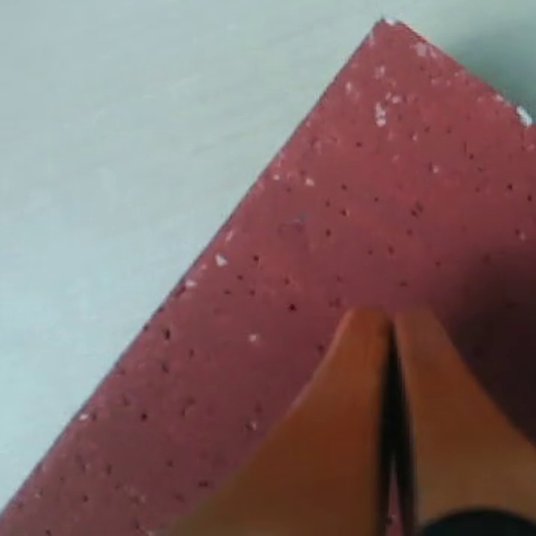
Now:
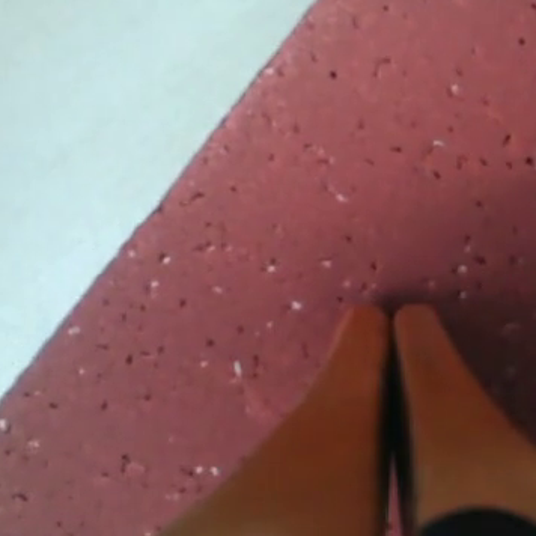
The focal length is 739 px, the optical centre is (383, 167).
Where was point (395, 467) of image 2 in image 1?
on the gripper
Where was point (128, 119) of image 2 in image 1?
[119, 28]
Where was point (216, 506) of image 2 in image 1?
on the gripper
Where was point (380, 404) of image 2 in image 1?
on the gripper
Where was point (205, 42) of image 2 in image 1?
out of view
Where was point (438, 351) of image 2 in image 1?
on the gripper
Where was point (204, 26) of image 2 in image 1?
out of view
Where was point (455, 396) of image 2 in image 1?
on the gripper
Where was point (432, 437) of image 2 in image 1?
on the gripper
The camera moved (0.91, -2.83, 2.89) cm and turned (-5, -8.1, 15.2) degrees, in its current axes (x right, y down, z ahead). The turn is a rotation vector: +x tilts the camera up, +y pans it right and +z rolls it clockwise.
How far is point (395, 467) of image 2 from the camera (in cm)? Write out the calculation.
In image 1: it moves with the camera, so can't triangulate
Estimated depth ~ 10.4 cm
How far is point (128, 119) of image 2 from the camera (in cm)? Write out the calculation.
In image 1: (119, 28)
Lens distortion: small
With the camera's turn undone = (119, 28) rotated by (5, 8.1, -15.2) degrees = (193, 27)
Shift in y = 27 - 119 = -92 px
Pixels from centre = 27 - 167 = -140 px
Depth = (focal length * move down - pixels from centre * move ahead) / shift = (739 * (-2.83) - (-140) * 2.89) / (-92) = (-2091.37 - (-404.6)) / (-92) = -1686.77 / (-92) = 18.3 cm
